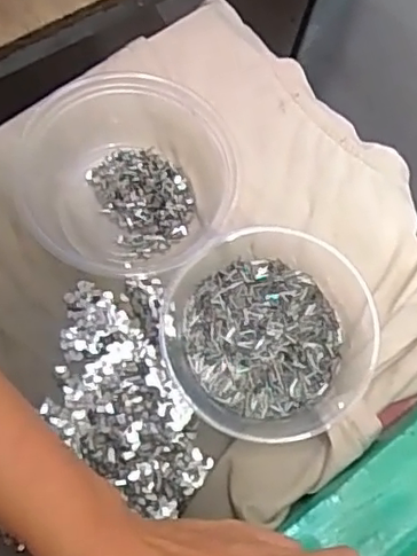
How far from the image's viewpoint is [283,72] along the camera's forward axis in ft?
1.669

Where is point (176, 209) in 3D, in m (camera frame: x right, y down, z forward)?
(-0.021, -0.047, 0.458)

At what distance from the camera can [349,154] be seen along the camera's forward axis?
19.24 inches

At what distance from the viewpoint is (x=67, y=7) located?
465 mm

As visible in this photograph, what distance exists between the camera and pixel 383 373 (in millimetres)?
422

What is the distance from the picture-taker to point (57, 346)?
0.427 meters

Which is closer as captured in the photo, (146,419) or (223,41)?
(146,419)

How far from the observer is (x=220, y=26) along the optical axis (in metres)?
0.513

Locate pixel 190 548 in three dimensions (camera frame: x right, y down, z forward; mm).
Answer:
(-8, 122, 321)

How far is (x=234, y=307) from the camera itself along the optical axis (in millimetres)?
417

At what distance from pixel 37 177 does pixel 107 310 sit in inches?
4.30

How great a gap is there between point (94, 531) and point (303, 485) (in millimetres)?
130

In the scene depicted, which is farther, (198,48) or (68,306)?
(198,48)

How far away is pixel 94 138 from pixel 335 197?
0.573 feet

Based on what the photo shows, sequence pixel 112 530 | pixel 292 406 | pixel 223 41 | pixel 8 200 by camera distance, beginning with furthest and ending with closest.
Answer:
pixel 223 41, pixel 8 200, pixel 292 406, pixel 112 530

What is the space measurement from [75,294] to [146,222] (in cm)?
6.7

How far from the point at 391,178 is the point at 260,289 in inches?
5.44

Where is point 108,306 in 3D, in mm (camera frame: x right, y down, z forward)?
(-64, 18, 434)

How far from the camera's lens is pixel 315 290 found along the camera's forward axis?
429 mm

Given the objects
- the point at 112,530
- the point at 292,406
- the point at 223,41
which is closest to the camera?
the point at 112,530

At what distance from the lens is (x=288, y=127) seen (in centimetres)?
49.4

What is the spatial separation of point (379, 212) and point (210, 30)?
0.188 meters
